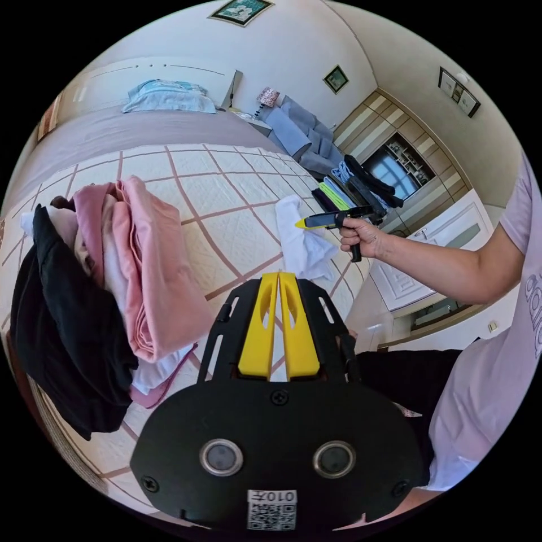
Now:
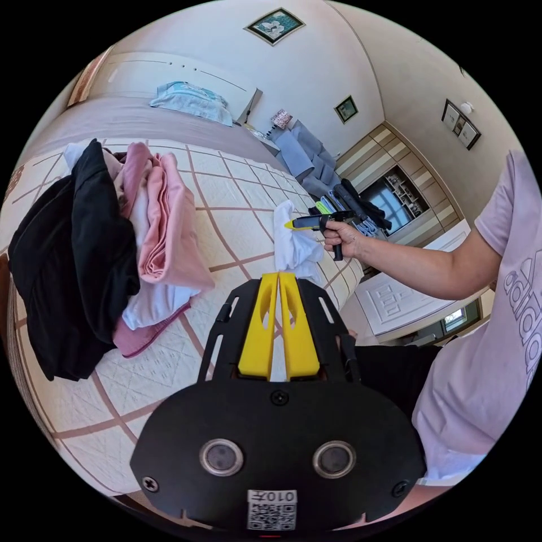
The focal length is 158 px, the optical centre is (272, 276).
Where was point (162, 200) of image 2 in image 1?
[133, 244]
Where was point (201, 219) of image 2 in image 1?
[192, 233]
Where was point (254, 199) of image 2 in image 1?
[251, 193]
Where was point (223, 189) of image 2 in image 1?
[214, 190]
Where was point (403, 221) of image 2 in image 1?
[410, 190]
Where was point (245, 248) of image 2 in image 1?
[247, 258]
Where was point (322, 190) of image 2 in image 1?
[322, 165]
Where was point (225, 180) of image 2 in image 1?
[214, 178]
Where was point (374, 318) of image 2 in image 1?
[387, 294]
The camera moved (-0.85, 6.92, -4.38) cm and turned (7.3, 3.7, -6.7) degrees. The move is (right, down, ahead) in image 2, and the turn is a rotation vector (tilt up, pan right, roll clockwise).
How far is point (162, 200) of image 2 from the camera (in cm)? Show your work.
Match in image 1: (133, 244)
Lens distortion: too large to triangulate
Estimated depth ~ 17.6 cm
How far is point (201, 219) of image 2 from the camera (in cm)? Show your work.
Match in image 1: (192, 233)
Lens distortion: too large to triangulate
Estimated depth ~ 35.8 cm
